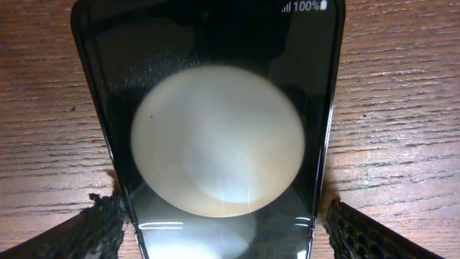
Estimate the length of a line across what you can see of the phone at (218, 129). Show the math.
Actual size ≈ 7.5 cm
Edge pixels: (103, 129), (328, 129)
Size in pixels = 328 - 103 = 225 px
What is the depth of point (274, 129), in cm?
7.4
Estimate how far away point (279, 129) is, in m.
0.074
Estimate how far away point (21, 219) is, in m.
0.098
